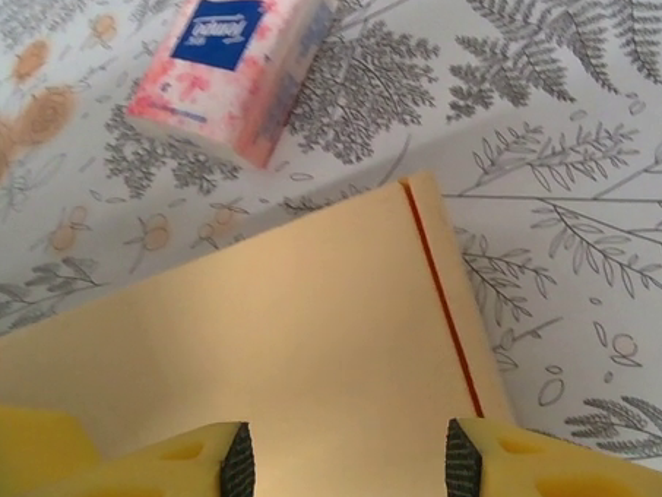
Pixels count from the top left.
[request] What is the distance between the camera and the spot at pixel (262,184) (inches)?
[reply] Approx. 8.4 in.
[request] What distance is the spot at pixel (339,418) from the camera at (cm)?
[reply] Approx. 13.6 cm.
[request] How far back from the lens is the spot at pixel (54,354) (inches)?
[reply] Approx. 6.8 in.
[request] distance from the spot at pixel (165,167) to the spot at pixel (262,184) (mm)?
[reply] Approx. 47 mm.
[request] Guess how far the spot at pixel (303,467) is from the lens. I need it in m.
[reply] Approx. 0.137 m.
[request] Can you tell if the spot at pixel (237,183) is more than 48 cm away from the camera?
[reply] No.
